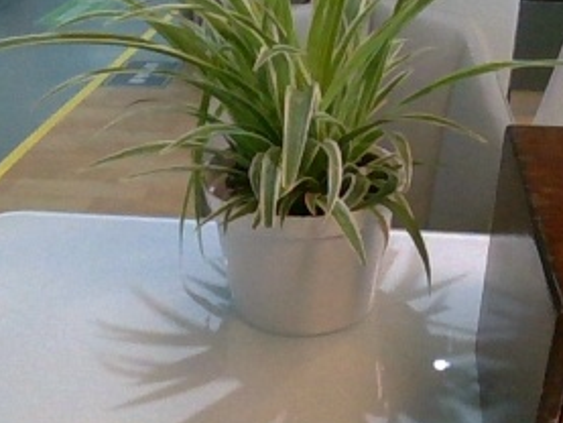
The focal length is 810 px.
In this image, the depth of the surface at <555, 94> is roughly 112 centimetres.
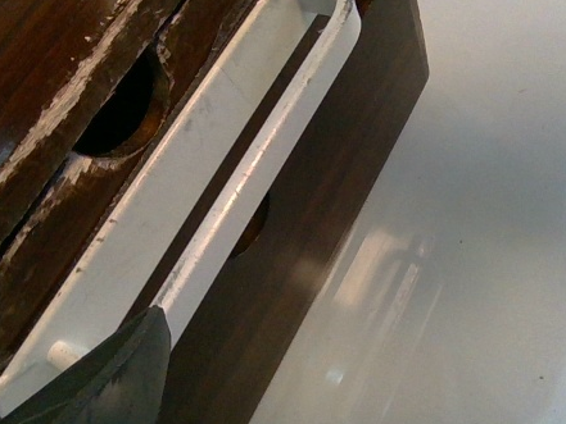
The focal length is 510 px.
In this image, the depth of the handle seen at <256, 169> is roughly 17 centimetres.
